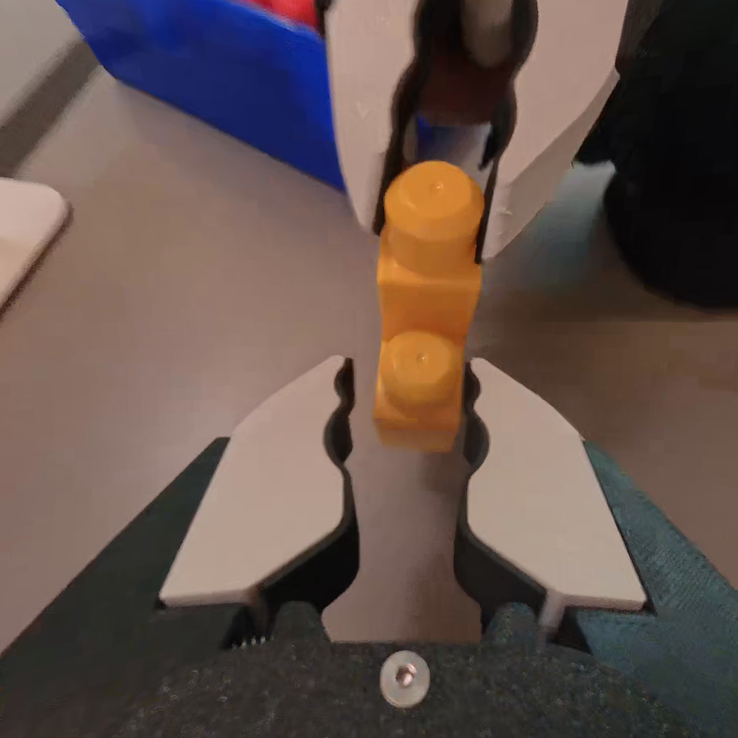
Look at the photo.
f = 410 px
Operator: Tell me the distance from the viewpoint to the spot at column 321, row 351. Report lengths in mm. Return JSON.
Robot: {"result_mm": 251}
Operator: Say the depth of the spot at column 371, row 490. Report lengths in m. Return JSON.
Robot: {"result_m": 0.209}
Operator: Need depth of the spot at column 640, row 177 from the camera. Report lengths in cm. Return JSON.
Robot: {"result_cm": 25.4}
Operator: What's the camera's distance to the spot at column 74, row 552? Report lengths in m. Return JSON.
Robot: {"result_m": 0.210}
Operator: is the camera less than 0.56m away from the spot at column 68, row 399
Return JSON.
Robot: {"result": true}
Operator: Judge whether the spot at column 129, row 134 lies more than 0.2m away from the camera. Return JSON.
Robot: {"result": true}
